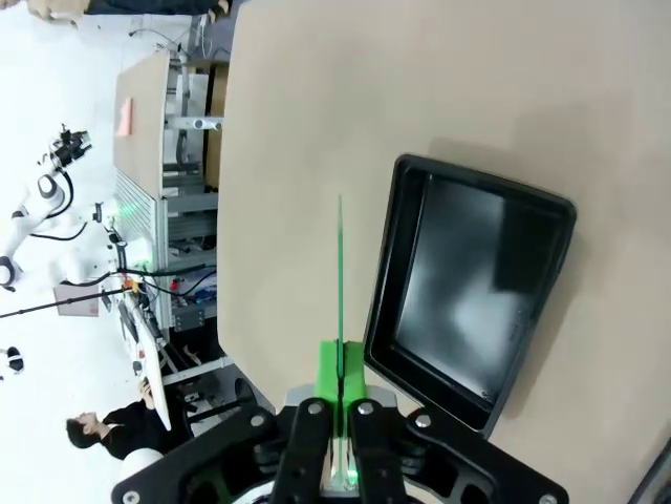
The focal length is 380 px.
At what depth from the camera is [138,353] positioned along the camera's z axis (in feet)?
6.14

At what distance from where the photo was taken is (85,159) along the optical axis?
2258 millimetres

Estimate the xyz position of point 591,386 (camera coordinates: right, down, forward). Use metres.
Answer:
(0.178, 0.086, 0.207)

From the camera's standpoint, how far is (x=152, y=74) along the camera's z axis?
1.25m

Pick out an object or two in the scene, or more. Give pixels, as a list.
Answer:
- board [341, 273]

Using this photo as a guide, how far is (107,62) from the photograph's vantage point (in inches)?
83.74

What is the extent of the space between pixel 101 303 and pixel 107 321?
0.580 ft

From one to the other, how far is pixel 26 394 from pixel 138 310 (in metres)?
1.68

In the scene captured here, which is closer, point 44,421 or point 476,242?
point 476,242

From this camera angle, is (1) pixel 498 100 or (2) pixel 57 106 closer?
(1) pixel 498 100

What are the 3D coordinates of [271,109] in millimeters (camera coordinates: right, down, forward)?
(-80, -190, 434)

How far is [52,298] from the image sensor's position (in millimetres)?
2087

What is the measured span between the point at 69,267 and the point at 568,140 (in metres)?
1.61

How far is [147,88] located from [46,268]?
0.86m

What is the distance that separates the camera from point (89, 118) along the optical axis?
2194 mm

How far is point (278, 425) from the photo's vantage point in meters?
0.10

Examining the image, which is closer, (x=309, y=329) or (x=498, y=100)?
(x=498, y=100)

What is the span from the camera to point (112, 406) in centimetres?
272.7
